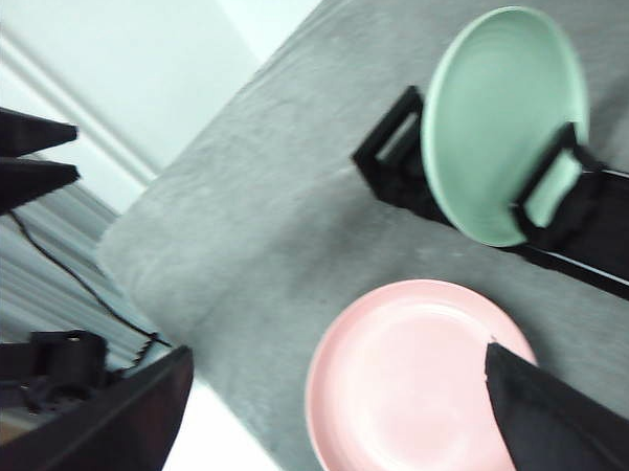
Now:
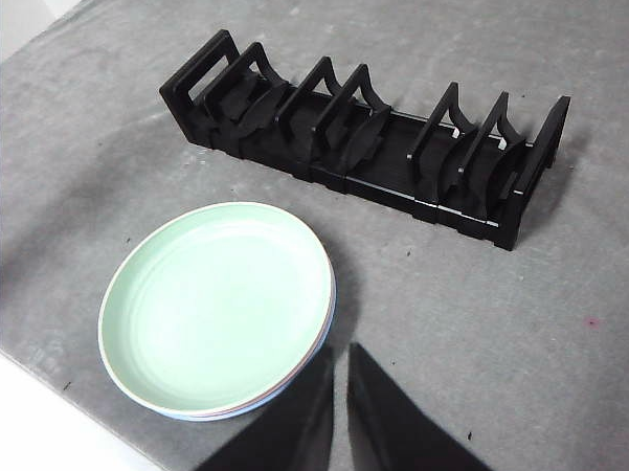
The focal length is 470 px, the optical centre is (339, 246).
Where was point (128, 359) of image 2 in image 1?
[327, 438]
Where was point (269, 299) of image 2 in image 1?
[463, 392]
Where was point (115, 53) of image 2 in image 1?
[308, 103]
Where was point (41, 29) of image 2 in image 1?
[244, 79]
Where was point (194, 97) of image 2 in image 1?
[381, 157]
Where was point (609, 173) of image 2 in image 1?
out of view
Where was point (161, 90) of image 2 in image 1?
[354, 157]
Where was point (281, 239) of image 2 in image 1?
[475, 323]
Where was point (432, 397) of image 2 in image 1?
out of view
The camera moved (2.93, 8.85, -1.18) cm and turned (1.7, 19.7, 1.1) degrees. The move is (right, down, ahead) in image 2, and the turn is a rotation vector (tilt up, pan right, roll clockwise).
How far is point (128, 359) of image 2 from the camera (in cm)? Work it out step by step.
Match in image 1: (327, 438)
Lens distortion: small
With the camera's turn undone = (327, 438) rotated by (-1.7, -19.7, -1.1) degrees = (160, 471)
Shift in y = 471 - 359 = 112 px
Pixels from centre = 471 - 246 = 225 px
Depth = (focal length * move down - pixels from centre * move ahead) / shift = (470 * 8.85 - 225 * (-1.18)) / 112 = (4159.5 - (-265.5)) / 112 = 4425 / 112 = 39.5 cm
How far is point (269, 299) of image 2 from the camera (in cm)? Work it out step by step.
Match in image 1: (463, 392)
Lens distortion: small
With the camera's turn undone = (463, 392) rotated by (-1.7, -19.7, -1.1) degrees = (302, 402)
Shift in y = 402 - 299 = 103 px
Pixels from centre = 402 - 246 = 156 px
Depth = (focal length * move down - pixels from centre * move ahead) / shift = (470 * 8.85 - 156 * (-1.18)) / 103 = (4159.5 - (-184.08)) / 103 = 4343.58 / 103 = 42.2 cm
